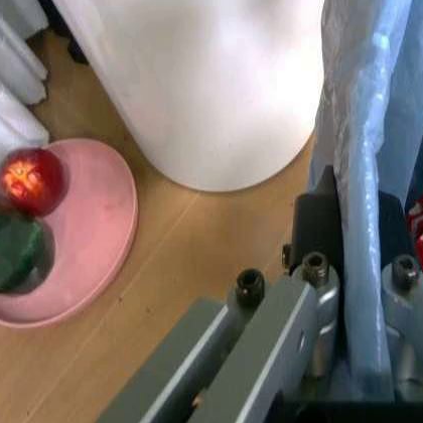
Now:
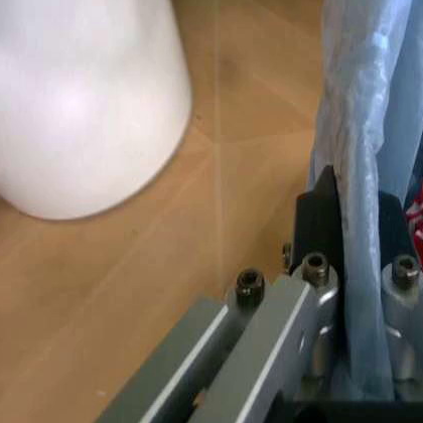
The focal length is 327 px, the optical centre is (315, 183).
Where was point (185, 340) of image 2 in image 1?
on the gripper
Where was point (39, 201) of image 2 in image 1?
[208, 175]
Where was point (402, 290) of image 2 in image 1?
on the gripper
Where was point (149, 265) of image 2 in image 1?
hidden
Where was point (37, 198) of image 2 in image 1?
[207, 172]
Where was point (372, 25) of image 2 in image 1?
moved
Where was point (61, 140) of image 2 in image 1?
[260, 114]
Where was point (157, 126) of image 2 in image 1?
[316, 99]
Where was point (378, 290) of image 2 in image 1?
moved
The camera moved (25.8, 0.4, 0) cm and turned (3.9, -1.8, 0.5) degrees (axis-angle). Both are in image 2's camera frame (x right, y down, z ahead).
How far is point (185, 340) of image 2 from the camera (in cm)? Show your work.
Match in image 1: it moves with the camera, so can't triangulate
Estimated depth ≈ 7.4 cm
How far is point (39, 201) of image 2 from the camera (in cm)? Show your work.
Match in image 1: (208, 175)
Lens distortion: small
With the camera's turn undone = (208, 175) rotated by (-3.9, 1.8, -0.5) degrees = (219, 198)
Shift in x = 219 − 39 = 180 px
Pixels from centre = 219 − 315 = -96 px
Depth = (focal length × move right − pixels from centre × move ahead) / shift = (327 × 25.8 − (-96) × 0) / 180 = (8436.6 − 0) / 180 = 8436.6 / 180 = 46.9 cm
